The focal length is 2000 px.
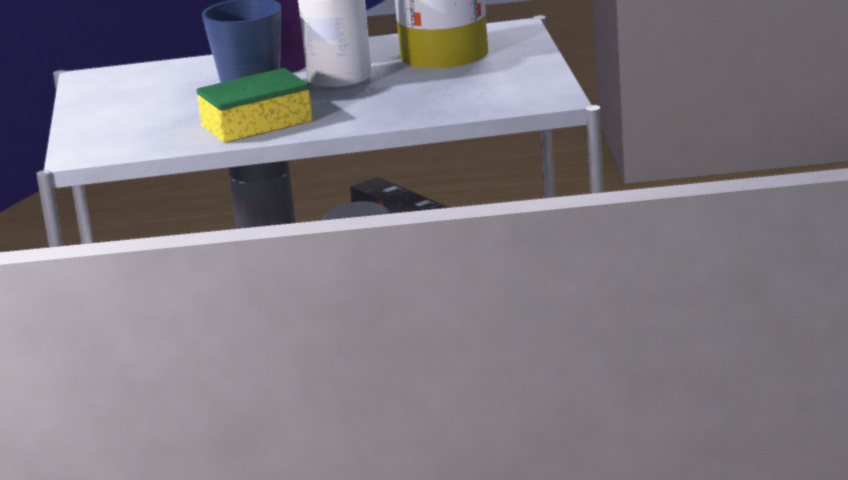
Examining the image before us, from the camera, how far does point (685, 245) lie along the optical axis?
133.1cm

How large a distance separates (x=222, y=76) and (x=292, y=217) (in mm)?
227

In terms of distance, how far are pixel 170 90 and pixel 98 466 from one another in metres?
0.66

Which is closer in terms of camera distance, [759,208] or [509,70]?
[759,208]

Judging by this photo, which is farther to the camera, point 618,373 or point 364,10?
point 364,10

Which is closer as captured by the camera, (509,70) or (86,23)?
(509,70)

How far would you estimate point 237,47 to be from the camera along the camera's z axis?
6.113 ft

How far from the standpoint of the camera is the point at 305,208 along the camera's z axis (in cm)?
502.3

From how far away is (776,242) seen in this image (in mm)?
1335

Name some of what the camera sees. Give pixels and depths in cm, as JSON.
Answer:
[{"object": "sponge", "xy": [254, 105], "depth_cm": 180.8}]

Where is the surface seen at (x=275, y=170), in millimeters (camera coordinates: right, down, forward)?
(-151, -71, 2032)

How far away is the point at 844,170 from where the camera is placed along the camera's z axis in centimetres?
133.5

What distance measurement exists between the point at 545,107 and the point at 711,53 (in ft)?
10.23

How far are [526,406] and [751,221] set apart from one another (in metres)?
0.20

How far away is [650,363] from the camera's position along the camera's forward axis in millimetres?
1365

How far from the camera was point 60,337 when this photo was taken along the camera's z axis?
1.33 m

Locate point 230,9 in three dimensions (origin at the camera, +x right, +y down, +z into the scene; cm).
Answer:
(-18.5, -22.1, 191.5)

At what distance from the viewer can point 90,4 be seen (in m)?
5.36
